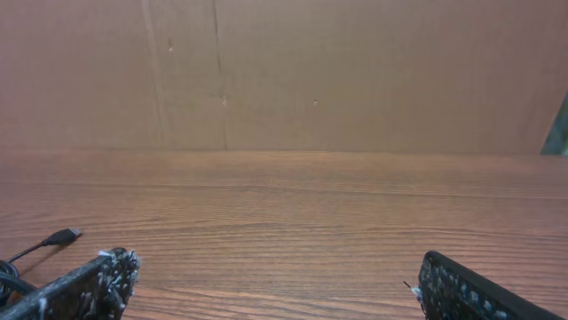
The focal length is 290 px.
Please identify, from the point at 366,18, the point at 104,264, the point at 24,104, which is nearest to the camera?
the point at 104,264

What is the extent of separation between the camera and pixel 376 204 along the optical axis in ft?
1.458

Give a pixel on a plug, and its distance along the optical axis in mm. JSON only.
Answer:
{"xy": [59, 236], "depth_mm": 372}

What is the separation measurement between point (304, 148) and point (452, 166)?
29.2cm

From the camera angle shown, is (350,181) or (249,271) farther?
(350,181)

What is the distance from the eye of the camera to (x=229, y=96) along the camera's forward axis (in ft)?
1.975

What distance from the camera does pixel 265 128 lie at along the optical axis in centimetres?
62.4

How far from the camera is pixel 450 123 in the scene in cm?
58.4

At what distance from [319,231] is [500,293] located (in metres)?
0.332

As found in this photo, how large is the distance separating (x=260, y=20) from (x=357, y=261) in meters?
0.447

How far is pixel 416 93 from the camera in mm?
566

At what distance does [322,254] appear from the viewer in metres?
0.351

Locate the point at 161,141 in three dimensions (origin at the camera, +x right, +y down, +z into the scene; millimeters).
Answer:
(-274, -38, 659)

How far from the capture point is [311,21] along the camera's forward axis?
530mm

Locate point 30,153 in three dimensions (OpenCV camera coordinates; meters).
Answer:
(-0.584, -0.012, 0.664)

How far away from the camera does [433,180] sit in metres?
0.508

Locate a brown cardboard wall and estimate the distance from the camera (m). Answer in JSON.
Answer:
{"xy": [284, 71], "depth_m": 0.571}

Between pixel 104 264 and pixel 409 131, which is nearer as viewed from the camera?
pixel 104 264

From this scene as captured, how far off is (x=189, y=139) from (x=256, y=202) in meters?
0.281
